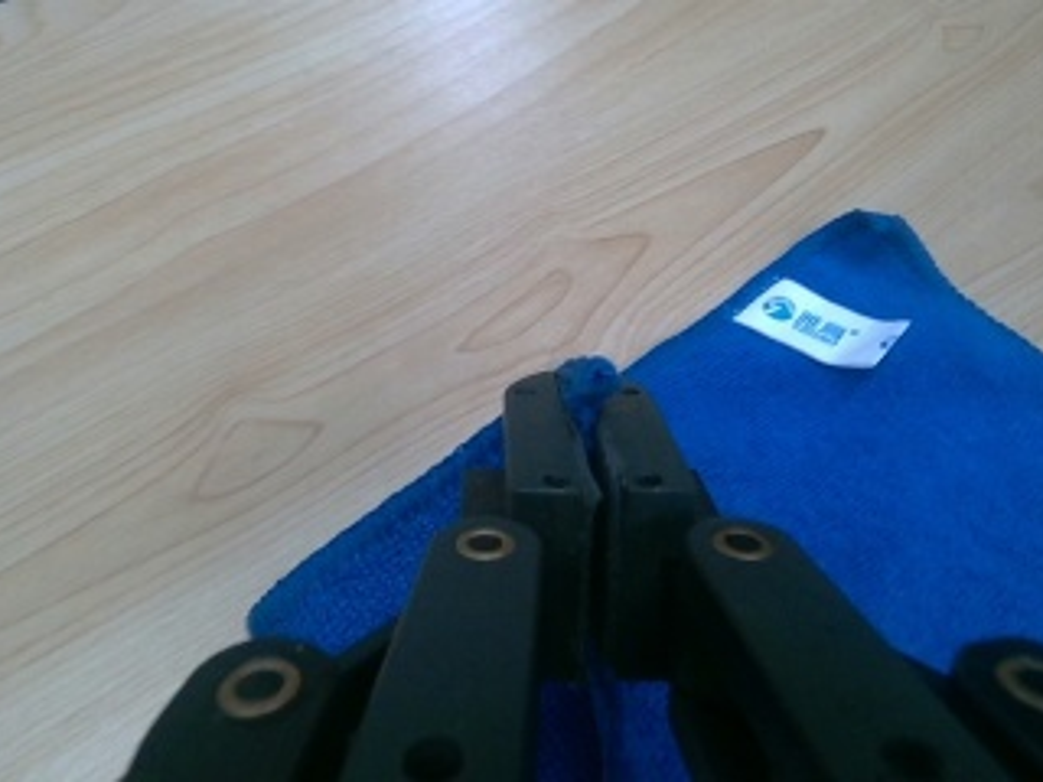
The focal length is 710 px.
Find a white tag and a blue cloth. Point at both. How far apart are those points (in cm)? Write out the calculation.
White tag: at (800, 317), depth ≈ 17.6 cm
Blue cloth: at (976, 496), depth ≈ 15.9 cm
Difference across the image ≈ 5.3 cm
Depth difference = 17.6 - 15.9 = 1.7 cm
Distance = sqrt(difference across the image^2 + depth difference^2) = sqrt(5.3^2 + 1.7^2) = 5.6 cm
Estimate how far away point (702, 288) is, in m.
0.18
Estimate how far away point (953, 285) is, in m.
0.19
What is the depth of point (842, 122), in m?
0.21
